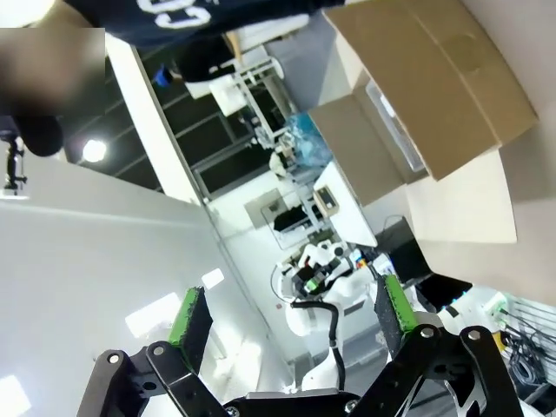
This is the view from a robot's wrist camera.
### Which is closest to the camera between the box at pixel (434,87) and the spot at (50,215)?
The box at pixel (434,87).

### What's the z-distance of the spot at (294,39) from the camera? Give it in m.
3.49 m.

### What's the distance to the spot at (515,117) from the camera position? Give it in m.
0.33 m.

### how far away is the spot at (373,336) from the camera in this shot
Give it in m.
5.13 m.

### What's the range from the camera to the spot at (330,195)? Give it in m.
2.33 m.

### How far away from the viewer does the spot at (418,366) sit? Give it in m.
0.08 m.

